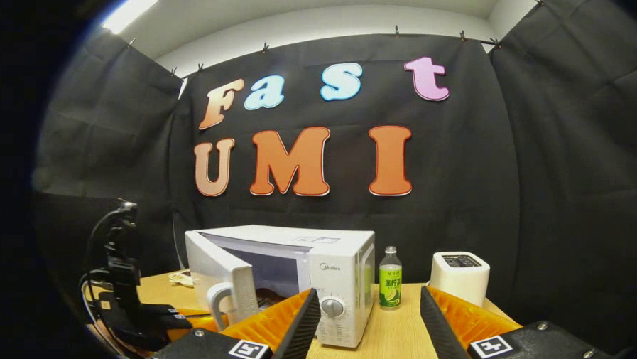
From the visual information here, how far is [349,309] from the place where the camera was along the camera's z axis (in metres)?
0.320

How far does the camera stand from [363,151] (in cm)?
82.6

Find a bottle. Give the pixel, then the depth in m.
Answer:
(391, 278), 0.508 m

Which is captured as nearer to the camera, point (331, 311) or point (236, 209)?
point (331, 311)

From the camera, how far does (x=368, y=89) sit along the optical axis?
85.6cm

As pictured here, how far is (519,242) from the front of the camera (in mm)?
572

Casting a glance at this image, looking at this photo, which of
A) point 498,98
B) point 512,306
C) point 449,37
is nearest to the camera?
point 512,306

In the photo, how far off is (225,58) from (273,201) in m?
1.136

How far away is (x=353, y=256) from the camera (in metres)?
0.334

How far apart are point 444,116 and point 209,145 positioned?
109.3 centimetres

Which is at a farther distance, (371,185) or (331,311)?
(371,185)

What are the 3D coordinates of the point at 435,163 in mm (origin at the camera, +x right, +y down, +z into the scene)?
(424, -73, 739)

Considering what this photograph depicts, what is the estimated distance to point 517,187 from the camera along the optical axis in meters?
0.610

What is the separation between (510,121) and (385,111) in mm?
554

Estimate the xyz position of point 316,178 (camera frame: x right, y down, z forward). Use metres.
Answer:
(-0.009, -0.003, 0.863)

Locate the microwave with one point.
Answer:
[293, 276]

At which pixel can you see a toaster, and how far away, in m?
(459,276), 0.369 m

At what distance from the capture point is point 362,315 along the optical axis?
1.229 feet

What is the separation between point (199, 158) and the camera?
1.051 meters

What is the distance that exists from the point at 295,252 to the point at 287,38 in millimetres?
1300
